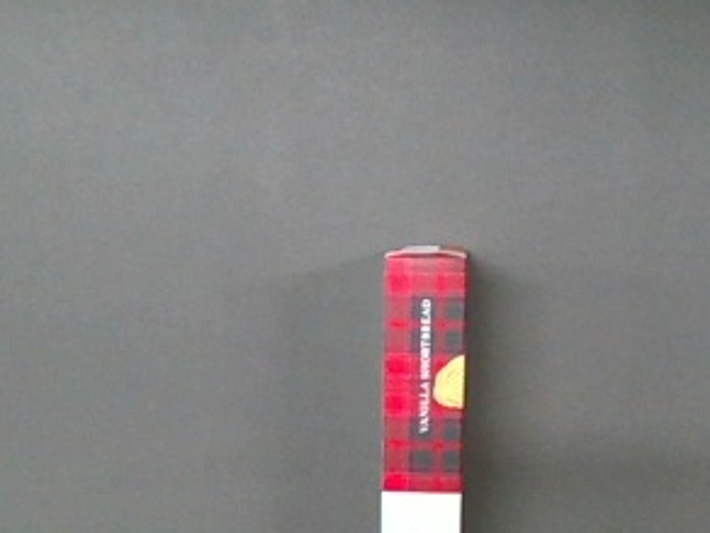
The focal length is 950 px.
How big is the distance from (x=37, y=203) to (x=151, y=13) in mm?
128

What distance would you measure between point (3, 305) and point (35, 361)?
38 millimetres

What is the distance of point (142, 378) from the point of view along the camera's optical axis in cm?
57.2

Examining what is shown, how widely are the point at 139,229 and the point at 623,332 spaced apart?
29.0cm

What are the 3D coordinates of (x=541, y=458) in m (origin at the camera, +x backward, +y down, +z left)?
(-0.555, 0.116, -0.112)

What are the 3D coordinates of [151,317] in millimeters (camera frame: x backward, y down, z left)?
(-568, 32, 120)

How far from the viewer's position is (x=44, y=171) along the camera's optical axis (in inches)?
22.29

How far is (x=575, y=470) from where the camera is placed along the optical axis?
1.819 feet

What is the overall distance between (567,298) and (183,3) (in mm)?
275

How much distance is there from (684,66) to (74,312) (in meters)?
0.382

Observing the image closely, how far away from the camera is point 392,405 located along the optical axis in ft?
1.635

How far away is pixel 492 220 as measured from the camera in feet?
1.802

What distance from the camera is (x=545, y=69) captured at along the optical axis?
54.1 centimetres

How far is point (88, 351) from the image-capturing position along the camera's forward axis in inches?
22.55

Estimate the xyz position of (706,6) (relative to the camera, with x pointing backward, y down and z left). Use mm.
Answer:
(-531, -145, -197)

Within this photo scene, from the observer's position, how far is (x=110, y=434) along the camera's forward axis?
575 mm

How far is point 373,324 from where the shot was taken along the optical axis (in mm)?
559

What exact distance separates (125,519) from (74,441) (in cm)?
5.7
